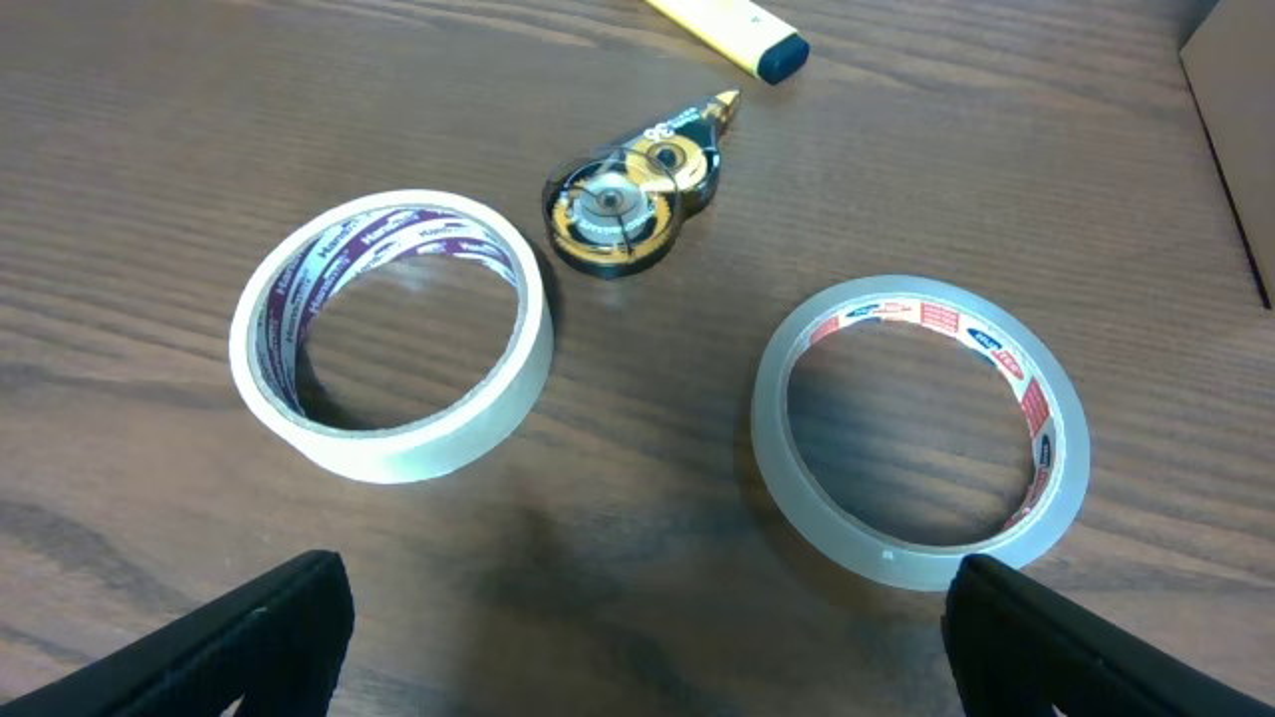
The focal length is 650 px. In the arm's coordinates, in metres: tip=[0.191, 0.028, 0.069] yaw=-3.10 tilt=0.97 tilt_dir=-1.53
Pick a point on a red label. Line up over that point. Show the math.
Red label: pixel (1032, 399)
Where the gripper would land: (639, 645)
Gap right in the image ≈ 0.116 m
Gap up in the image ≈ 0.066 m
Image right, in the arm's axes = (cos(yaw), sin(yaw)) = (cos(-3.10), sin(-3.10)) = (-0.999, -0.042)
Image up, in the arm's axes = (-sin(yaw), cos(yaw)) = (0.042, -0.999)
Move = gap right × image right + gap up × image up = 0.116 × (-0.999, -0.042) + 0.066 × (0.042, -0.999) = (-0.113, -0.071) m
New position = tip + move = (0.191, 0.028) + (-0.113, -0.071) = (0.078, -0.043) m
Distance to move = √((-0.113)² + (-0.071)²) = 0.133 m
Lined up before the move (within 0.02 m)? 0.133 ≥ 0.02, so no
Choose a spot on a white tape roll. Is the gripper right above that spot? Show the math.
White tape roll: pixel (409, 222)
Where the gripper would land: (639, 645)
Gap right in the image ≈ -0.077 m
Gap up in the image ≈ 0.126 m
Image right, in the arm's axes = (cos(yaw), sin(yaw)) = (cos(-3.10), sin(-3.10)) = (-0.999, -0.042)
Image up, in the arm's axes = (-sin(yaw), cos(yaw)) = (0.042, -0.999)
Move = gap right × image right + gap up × image up = -0.077 × (-0.999, -0.042) + 0.126 × (0.042, -0.999) = (0.082, -0.123) m
New position = tip + move = (0.191, 0.028) + (0.082, -0.123) = (0.273, -0.095) m
Distance to move = √(0.082² + (-0.123)²) = 0.148 m
Lined up (within 0.02 m)? 0.148 ≥ 0.02, so no
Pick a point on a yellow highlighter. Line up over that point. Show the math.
Yellow highlighter: pixel (760, 38)
Where the gripper would land: (639, 645)
Gap right in the image ≈ 0.047 m
Gap up in the image ≈ 0.224 m
Image right, in the arm's axes = (cos(yaw), sin(yaw)) = (cos(-3.10), sin(-3.10)) = (-0.999, -0.042)
Image up, in the arm's axes = (-sin(yaw), cos(yaw)) = (0.042, -0.999)
Move = gap right × image right + gap up × image up = 0.047 × (-0.999, -0.042) + 0.224 × (0.042, -0.999) = (-0.038, -0.226) m
New position = tip + move = (0.191, 0.028) + (-0.038, -0.226) = (0.153, -0.198) m
Distance to move = √((-0.038)² + (-0.226)²) = 0.229 m
Lined up before the move (within 0.02 m)? 0.229 ≥ 0.02, so no
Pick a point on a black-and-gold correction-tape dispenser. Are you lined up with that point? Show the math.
Black-and-gold correction-tape dispenser: pixel (622, 196)
Where the gripper would land: (639, 645)
Gap right in the image ≈ -0.007 m
Gap up in the image ≈ 0.139 m
Image right, in the arm's axes = (cos(yaw), sin(yaw)) = (cos(-3.10), sin(-3.10)) = (-0.999, -0.042)
Image up, in the arm's axes = (-sin(yaw), cos(yaw)) = (0.042, -0.999)
Move = gap right × image right + gap up × image up = -0.007 × (-0.999, -0.042) + 0.139 × (0.042, -0.999) = (0.013, -0.139) m
New position = tip + move = (0.191, 0.028) + (0.013, -0.139) = (0.204, -0.111) m
Distance to move = √(0.013² + (-0.139)²) = 0.140 m
Lined up (within 0.02 m)? 0.140 ≥ 0.02, so no
